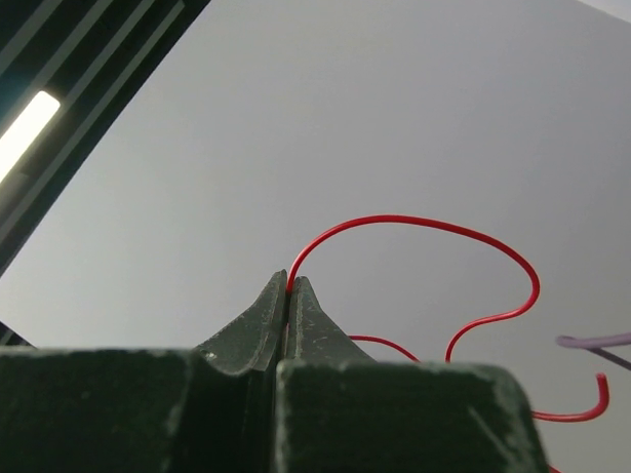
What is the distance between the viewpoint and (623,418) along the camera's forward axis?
2.208 feet

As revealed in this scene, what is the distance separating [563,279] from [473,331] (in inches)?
7.42

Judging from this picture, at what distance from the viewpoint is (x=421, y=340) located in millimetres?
740

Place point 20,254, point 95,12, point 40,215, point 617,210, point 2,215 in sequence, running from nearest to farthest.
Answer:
point 617,210, point 20,254, point 95,12, point 2,215, point 40,215

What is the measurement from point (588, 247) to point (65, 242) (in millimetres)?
1023

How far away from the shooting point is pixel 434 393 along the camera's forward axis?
0.106ft

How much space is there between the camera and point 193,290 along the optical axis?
0.78m

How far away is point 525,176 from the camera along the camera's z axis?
0.76 m

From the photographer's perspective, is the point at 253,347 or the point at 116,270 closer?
the point at 253,347

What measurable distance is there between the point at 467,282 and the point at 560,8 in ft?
1.95

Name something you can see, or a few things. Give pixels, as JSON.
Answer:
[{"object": "red cable", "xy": [413, 221]}]

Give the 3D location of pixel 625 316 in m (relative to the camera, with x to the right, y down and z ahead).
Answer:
(0.541, 0.140, 0.702)

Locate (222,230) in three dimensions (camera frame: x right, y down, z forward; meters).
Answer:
(-0.186, -0.012, 0.797)

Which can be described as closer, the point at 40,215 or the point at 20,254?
the point at 20,254

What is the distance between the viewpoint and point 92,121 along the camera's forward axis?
6.616 feet

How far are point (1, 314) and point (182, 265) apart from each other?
0.40m

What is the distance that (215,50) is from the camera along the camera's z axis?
2.862 ft

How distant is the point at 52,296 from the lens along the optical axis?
0.81 m
